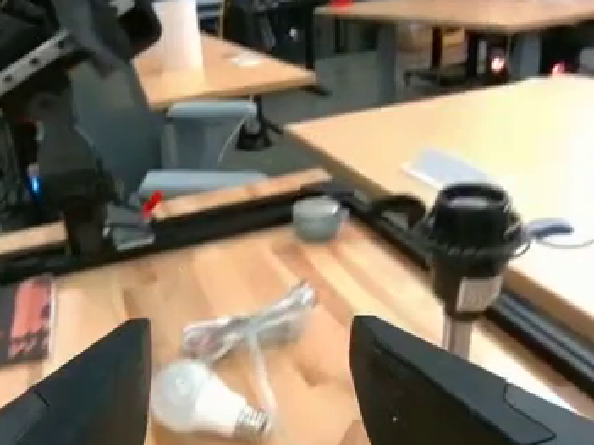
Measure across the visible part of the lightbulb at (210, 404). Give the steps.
Real span: about 4.7 cm
Opposite edges: (208, 431), (214, 372)
Span in pixels = sqrt((214 - 208)^2 + (431 - 372)^2) = 59 px
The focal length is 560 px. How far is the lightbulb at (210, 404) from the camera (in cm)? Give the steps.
Depth = focal length * real span / span in pixels = 560 * 4.7 / 59 = 44.6 cm
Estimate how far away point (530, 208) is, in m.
0.693
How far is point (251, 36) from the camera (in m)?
3.283
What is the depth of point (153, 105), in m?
1.502
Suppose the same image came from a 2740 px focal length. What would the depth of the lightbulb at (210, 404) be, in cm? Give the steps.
Depth = focal length * real span / span in pixels = 2740 * 4.7 / 59 = 218.3 cm
